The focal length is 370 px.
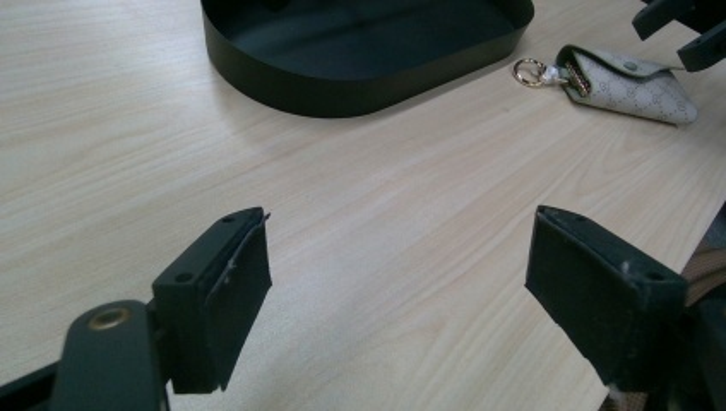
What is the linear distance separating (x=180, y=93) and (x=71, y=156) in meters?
0.067

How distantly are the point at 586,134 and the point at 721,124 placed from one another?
6.65 inches

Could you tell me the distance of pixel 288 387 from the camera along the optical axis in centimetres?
14.1

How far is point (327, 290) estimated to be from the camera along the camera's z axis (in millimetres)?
166

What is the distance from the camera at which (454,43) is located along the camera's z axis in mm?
315

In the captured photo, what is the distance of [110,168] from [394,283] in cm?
14.9

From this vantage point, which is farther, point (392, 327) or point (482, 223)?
point (482, 223)

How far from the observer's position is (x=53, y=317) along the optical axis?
138 mm

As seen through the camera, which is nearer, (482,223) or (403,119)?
(482,223)

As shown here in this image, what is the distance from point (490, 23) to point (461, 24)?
3.5cm

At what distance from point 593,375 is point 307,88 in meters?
0.204

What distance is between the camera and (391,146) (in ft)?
0.750

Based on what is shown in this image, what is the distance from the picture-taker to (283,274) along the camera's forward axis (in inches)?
6.56

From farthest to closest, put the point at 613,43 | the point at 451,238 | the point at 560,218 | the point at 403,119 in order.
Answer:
1. the point at 613,43
2. the point at 403,119
3. the point at 451,238
4. the point at 560,218

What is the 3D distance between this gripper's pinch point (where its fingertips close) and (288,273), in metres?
0.074

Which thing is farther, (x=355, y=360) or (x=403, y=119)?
(x=403, y=119)

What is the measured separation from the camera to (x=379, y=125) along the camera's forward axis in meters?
0.237

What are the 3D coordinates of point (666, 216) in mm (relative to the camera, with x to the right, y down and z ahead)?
(203, 8, 244)

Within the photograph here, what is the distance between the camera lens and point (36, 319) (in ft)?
0.448

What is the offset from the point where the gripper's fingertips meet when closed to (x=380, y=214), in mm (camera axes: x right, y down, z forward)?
(0, -1, 85)

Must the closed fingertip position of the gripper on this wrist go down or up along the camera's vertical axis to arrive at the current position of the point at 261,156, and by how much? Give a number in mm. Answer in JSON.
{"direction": "up", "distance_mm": 33}

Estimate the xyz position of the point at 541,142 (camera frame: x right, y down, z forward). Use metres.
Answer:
(0.128, -0.044, 0.263)

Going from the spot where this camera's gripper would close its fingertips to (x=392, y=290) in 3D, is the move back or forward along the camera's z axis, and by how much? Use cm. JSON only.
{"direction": "forward", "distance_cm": 6.1}

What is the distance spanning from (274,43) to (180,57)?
63 millimetres

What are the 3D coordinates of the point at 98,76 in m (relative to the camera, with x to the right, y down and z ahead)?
(-0.153, -0.075, 0.213)

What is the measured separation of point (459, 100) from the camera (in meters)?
0.272

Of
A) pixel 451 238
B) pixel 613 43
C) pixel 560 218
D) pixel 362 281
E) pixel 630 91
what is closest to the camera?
pixel 560 218
